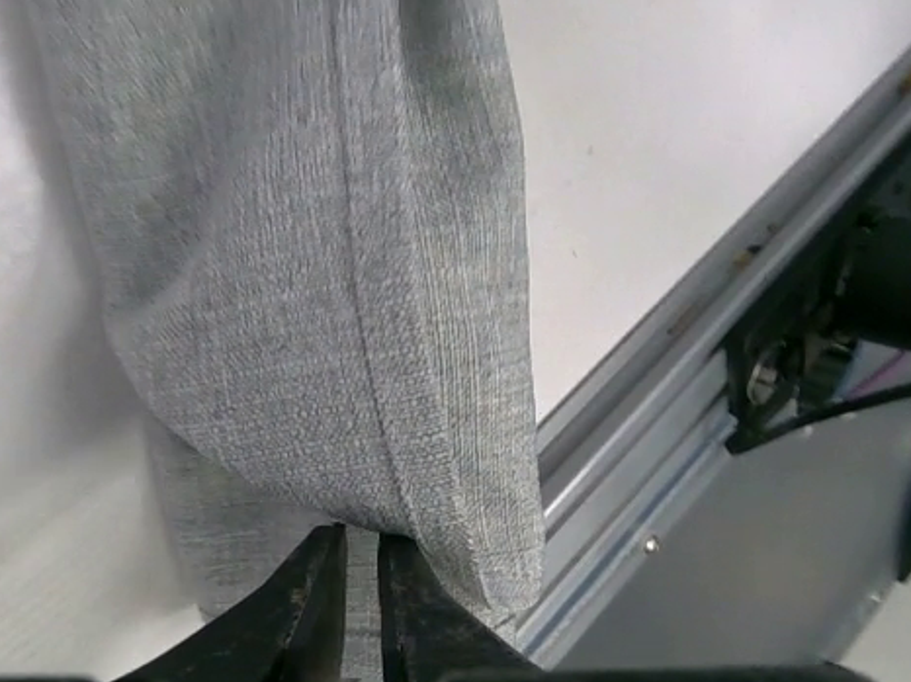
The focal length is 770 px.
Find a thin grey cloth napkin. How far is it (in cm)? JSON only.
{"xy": [296, 157], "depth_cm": 12.9}
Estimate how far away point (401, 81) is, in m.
0.12
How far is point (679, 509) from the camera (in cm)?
38.1
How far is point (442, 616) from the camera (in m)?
0.10
